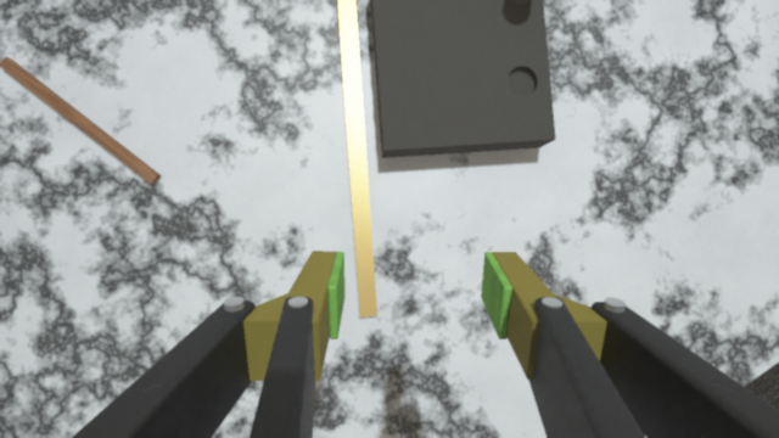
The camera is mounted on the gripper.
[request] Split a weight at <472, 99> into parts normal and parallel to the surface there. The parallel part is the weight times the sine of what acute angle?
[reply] 0°
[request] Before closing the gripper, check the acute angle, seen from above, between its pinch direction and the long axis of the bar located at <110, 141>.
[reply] 38°
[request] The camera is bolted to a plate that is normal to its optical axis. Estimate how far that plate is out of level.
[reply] 4°
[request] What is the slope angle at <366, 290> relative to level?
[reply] 0°
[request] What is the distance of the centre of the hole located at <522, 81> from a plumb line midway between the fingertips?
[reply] 16 centimetres
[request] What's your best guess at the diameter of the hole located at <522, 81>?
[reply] 2 centimetres
